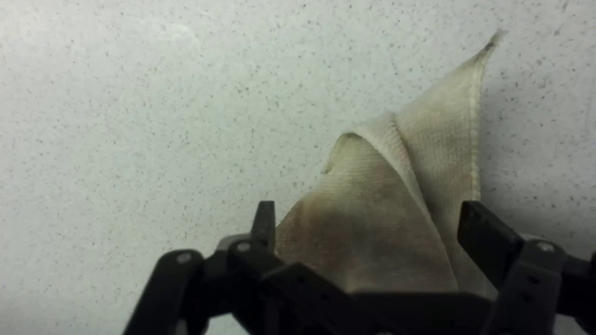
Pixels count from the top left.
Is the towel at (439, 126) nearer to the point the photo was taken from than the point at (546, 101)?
yes
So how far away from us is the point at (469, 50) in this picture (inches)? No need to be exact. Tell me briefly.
The point at (469, 50) has a depth from the camera of 7 inches.
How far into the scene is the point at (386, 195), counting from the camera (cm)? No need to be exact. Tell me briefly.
Seen from the camera, the point at (386, 195) lies at a depth of 17 centimeters.
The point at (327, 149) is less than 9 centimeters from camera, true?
no
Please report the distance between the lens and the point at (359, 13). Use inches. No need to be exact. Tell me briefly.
The camera is separated from the point at (359, 13) by 8 inches.
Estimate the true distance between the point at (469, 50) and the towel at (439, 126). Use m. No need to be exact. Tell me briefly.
Measured point to point, the point at (469, 50) and the towel at (439, 126) are 0.06 meters apart.
